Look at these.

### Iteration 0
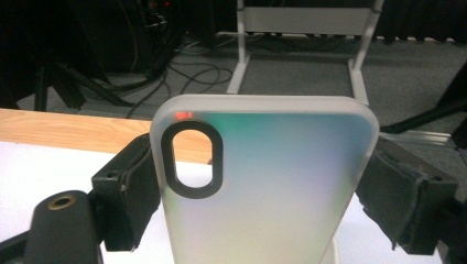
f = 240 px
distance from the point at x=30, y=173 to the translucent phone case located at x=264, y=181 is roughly 42.2 cm

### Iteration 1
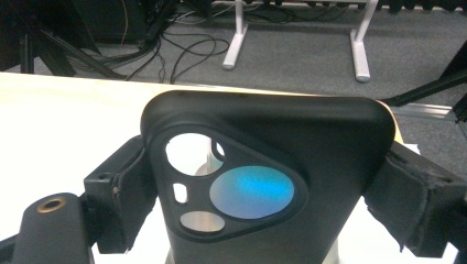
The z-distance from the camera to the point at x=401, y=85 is 129.2 cm.
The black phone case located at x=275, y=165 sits 7.4 cm from the camera.
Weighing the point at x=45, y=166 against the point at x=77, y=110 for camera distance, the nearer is the point at x=45, y=166.
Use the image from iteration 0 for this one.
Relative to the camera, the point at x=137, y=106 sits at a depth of 147.5 cm.
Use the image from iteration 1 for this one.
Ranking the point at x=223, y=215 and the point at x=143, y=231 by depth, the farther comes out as the point at x=143, y=231.
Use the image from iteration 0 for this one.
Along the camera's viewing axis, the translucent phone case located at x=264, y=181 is 7.7 cm out.
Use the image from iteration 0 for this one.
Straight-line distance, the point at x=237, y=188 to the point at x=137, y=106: 152.7 cm.
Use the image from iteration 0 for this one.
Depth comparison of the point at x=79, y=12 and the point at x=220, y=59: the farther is the point at x=220, y=59.
